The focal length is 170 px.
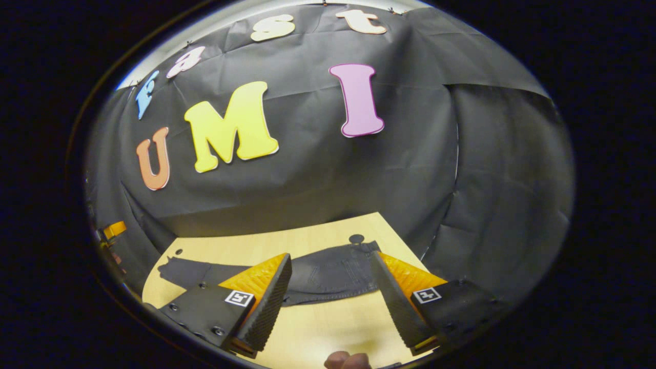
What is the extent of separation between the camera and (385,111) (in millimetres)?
571

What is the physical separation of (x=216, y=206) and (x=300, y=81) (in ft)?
2.246

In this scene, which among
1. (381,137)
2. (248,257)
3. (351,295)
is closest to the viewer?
(351,295)

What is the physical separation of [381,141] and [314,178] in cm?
30.9

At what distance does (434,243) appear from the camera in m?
0.711

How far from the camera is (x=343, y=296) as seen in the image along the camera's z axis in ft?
0.908

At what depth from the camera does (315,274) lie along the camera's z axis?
0.353 m

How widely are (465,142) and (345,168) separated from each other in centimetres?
56.2

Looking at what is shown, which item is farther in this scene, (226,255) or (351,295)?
(226,255)

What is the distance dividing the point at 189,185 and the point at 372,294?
2.698ft

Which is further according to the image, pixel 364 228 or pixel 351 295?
pixel 364 228

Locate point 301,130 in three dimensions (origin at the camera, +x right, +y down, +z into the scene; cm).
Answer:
(-10.3, -24.2, 56.6)

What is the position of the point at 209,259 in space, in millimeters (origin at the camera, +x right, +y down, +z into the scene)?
(-442, 295, 436)

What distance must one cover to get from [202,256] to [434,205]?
101.8 centimetres

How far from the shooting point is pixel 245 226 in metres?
0.647

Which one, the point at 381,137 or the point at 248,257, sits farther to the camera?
the point at 381,137

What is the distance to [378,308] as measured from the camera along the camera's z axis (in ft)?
0.785

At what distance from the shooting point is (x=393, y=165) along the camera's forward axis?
2.056 feet

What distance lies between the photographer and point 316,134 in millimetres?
575

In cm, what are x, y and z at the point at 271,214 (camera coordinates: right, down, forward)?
(-23.9, 12.4, 64.6)

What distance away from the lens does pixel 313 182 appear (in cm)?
61.8

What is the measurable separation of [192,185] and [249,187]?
0.304 metres

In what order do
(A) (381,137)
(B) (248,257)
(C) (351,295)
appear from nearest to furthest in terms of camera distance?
(C) (351,295) → (B) (248,257) → (A) (381,137)
